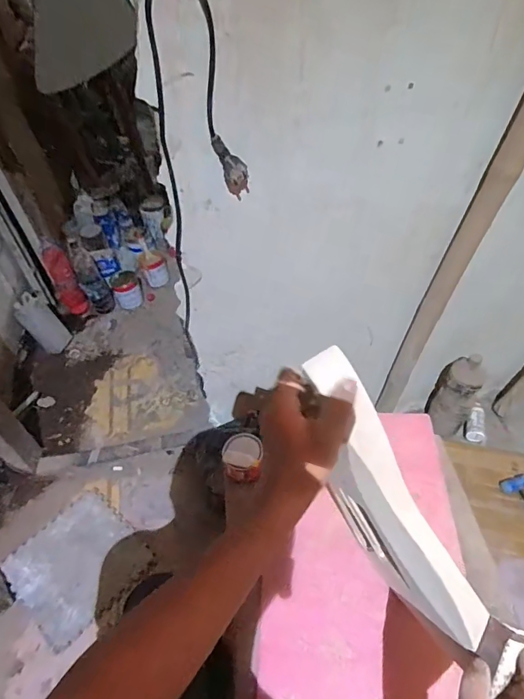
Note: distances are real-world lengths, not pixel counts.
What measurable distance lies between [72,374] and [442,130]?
51.52 inches

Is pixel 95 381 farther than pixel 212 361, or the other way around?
pixel 95 381

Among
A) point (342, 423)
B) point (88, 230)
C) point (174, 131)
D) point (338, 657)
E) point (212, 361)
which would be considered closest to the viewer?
point (342, 423)

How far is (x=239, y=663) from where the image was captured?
592mm

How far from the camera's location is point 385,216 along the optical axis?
86.3 centimetres

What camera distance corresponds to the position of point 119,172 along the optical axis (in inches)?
76.90

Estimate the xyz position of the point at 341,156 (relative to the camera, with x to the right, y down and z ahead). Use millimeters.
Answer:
(133, -313, 764)

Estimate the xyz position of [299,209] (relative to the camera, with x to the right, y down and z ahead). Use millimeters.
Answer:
(67, -245, 822)

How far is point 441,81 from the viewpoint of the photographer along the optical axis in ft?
2.350

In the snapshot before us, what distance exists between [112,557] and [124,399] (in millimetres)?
532

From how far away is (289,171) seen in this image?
0.762 metres

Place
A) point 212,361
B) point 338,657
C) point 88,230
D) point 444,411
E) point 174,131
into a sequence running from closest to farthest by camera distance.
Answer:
point 338,657
point 174,131
point 212,361
point 444,411
point 88,230

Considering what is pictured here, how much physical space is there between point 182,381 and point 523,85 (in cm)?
115.4

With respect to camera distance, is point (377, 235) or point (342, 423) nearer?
point (342, 423)

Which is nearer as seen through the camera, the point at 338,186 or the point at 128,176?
the point at 338,186

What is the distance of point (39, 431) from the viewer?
4.612 feet

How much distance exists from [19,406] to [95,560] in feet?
1.909

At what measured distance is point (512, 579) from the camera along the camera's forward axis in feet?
3.374

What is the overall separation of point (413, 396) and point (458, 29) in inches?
31.49

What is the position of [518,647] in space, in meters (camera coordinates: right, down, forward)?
(0.242, 0.280, 0.376)

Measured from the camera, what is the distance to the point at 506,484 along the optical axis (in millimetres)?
1142

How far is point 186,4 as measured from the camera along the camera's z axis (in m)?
0.601

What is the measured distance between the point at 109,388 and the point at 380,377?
90.7 centimetres
